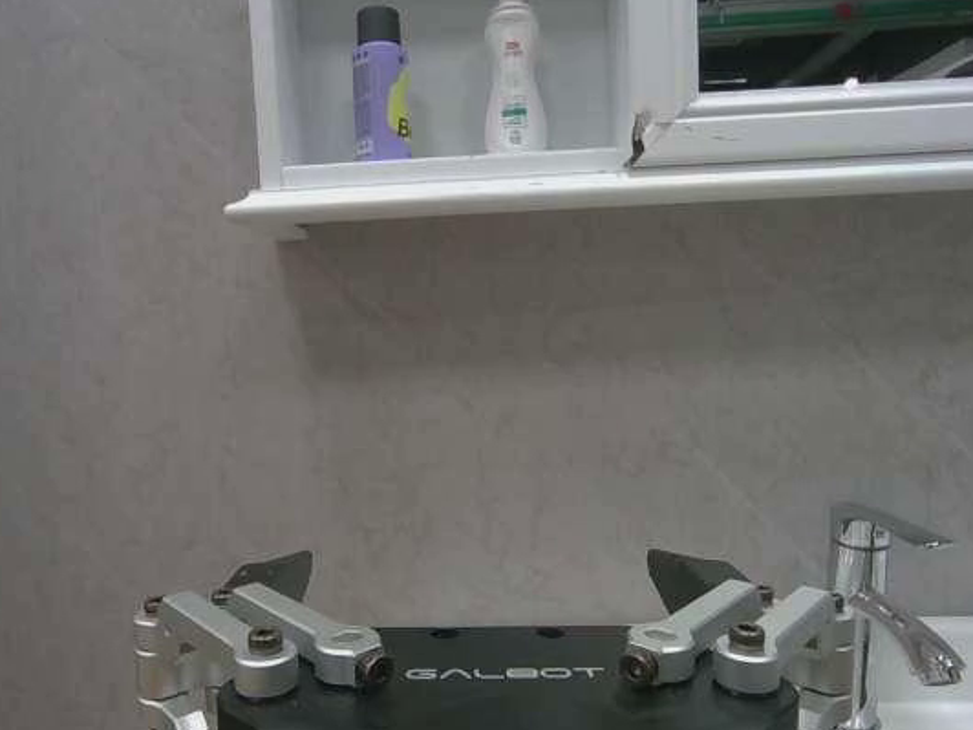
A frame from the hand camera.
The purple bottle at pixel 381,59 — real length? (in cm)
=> Roughly 12.0 cm.
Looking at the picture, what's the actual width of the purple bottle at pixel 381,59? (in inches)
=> Around 1.7 in across.
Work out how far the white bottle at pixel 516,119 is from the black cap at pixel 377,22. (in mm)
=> Close to 131 mm.
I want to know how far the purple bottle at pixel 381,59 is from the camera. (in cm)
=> Roughly 55.2 cm from the viewpoint.
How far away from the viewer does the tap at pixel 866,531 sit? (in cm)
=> I'd say 54.1 cm.
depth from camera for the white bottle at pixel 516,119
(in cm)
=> Roughly 56.2 cm.
